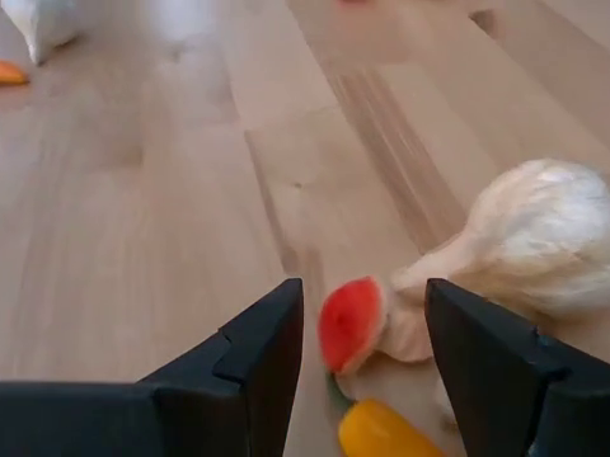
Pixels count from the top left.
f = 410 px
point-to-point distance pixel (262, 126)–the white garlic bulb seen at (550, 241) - 135 millimeters
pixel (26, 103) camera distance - 225 millimeters
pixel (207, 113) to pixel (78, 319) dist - 109 millimeters
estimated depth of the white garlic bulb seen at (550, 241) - 98 millimeters
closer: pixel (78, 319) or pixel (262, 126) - Pixel (78, 319)
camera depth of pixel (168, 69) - 231 millimeters
